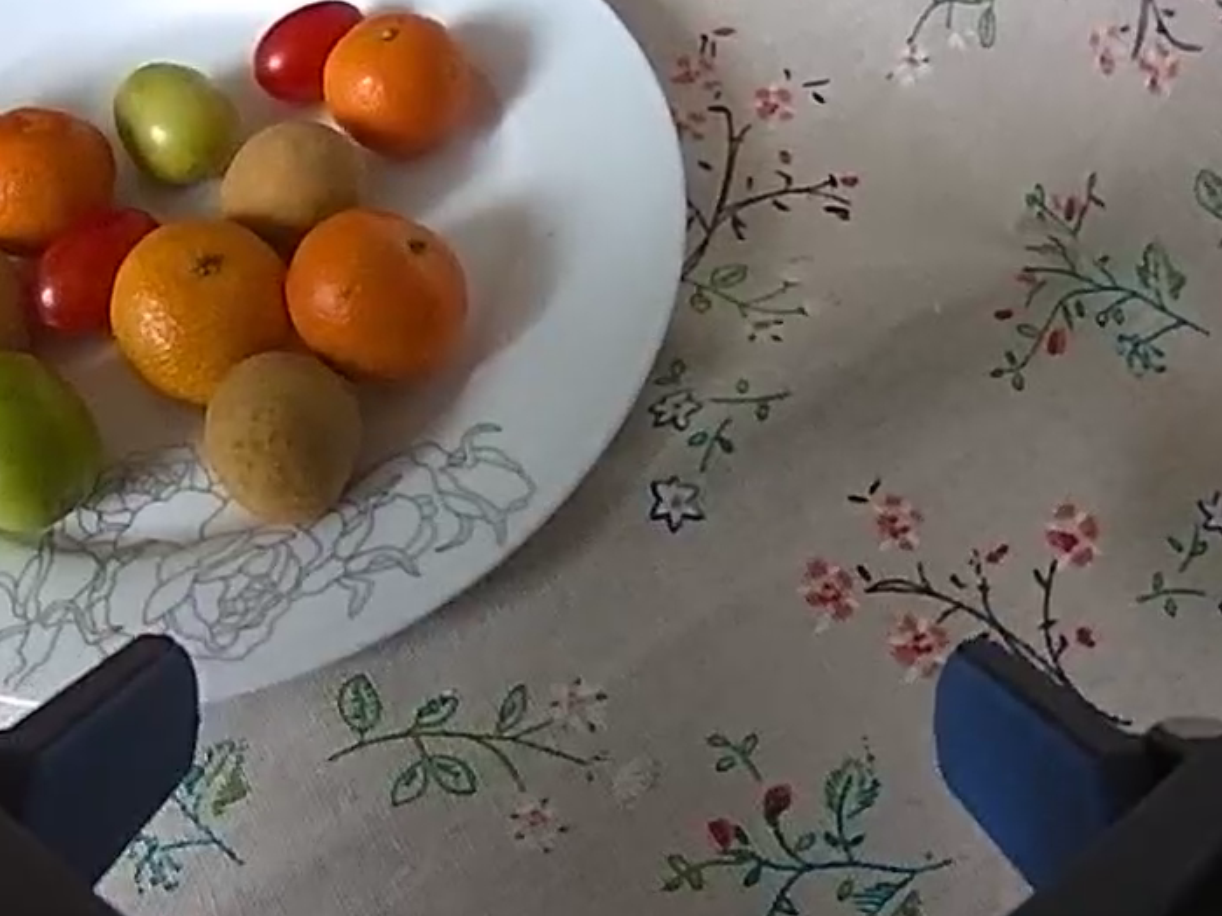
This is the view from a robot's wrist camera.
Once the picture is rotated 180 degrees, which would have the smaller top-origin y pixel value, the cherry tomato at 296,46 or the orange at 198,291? The orange.
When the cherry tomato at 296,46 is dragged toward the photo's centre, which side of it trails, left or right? Left.
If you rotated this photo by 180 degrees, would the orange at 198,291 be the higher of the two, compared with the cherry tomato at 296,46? Yes.
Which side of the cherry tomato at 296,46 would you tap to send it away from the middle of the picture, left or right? Right.
